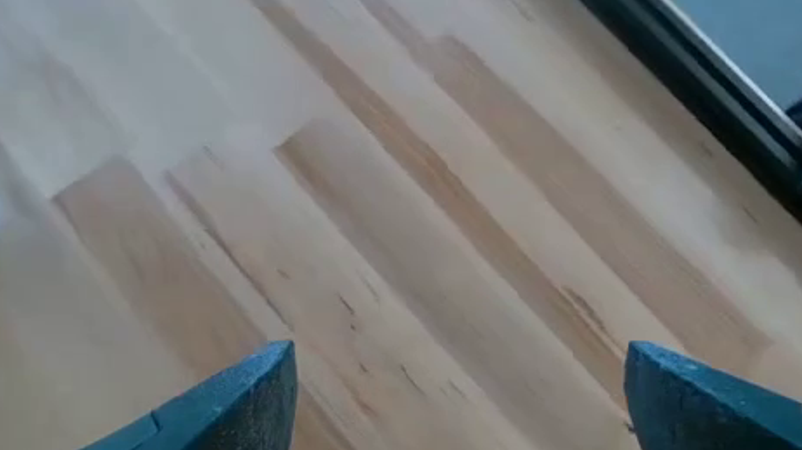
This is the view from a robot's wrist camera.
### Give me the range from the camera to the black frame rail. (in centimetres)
Close to 28.2 centimetres.

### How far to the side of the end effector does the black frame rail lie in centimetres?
Roughly 16.0 centimetres right for the black frame rail.

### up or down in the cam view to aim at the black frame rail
Shift up.

